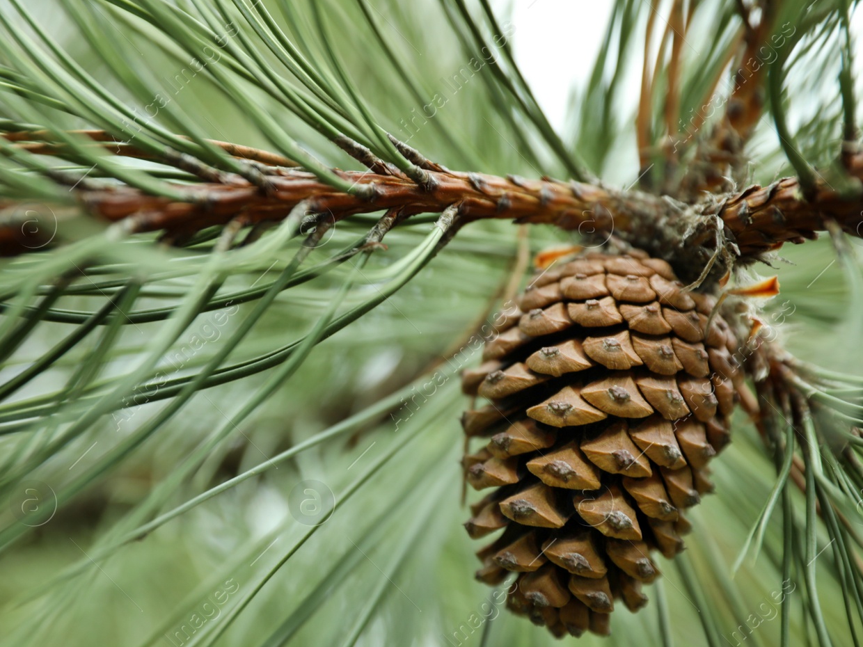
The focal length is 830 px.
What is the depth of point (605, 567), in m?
0.17
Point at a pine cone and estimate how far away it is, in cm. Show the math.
Location: (596, 435)
Edges: (545, 625), (639, 251)
Size in pixels = √((639 − 545)² + (625 − 251)²) = 386 px
Actual size ≈ 8.0 cm
Distance = focal length × actual size ÷ size in pixels = 830 × 8.0 ÷ 386 = 17.2 cm
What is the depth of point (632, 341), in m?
0.17
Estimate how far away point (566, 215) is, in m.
0.19
